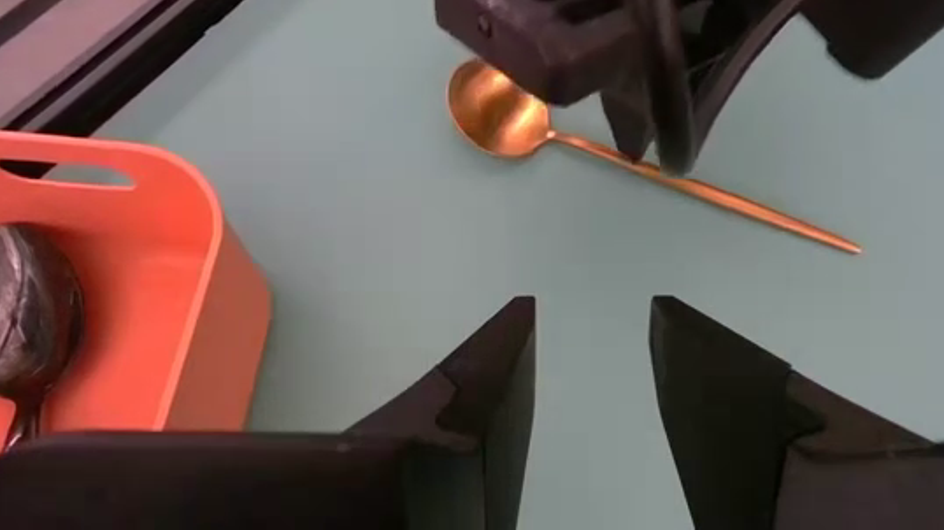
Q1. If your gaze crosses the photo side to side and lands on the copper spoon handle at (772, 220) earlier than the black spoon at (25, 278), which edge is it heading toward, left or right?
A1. left

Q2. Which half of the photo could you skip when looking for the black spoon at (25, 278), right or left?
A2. right

